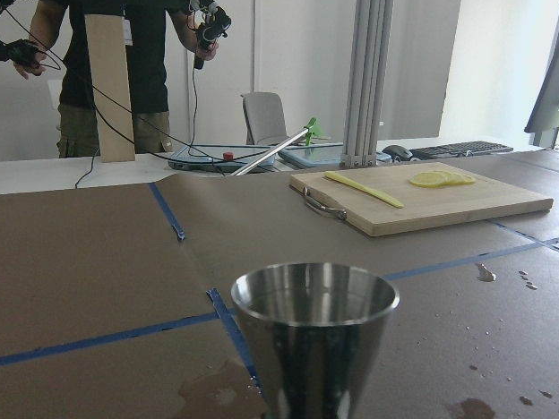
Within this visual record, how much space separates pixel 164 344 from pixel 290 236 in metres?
0.225

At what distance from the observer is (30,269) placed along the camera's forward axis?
0.401 meters

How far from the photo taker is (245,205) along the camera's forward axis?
0.596 meters

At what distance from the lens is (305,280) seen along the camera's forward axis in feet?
0.739

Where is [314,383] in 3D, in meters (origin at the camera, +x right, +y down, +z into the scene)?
(0.015, 0.072, 0.171)

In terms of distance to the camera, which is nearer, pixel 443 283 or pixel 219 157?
pixel 443 283

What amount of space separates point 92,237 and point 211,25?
3.127 ft

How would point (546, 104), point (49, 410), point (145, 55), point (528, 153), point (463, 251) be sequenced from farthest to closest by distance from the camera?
point (145, 55) > point (546, 104) > point (528, 153) > point (463, 251) > point (49, 410)

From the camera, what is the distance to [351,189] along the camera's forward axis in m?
0.624

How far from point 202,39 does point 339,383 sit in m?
1.267

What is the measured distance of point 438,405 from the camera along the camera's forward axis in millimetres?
260

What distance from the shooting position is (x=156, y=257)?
435 mm

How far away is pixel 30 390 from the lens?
10.17 inches

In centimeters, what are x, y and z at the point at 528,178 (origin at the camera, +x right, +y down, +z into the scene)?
(47.5, -5.9, 79.7)

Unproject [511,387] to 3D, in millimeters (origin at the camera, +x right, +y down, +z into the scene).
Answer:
(155, 119, 276)

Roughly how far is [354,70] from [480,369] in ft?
1.878

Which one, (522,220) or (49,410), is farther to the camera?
(522,220)

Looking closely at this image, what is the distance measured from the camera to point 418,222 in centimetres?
52.2

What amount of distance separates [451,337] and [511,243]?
9.22 inches

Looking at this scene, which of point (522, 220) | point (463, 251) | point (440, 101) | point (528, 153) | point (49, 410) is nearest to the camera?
point (49, 410)

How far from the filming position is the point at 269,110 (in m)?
2.248

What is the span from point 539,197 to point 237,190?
0.454 meters
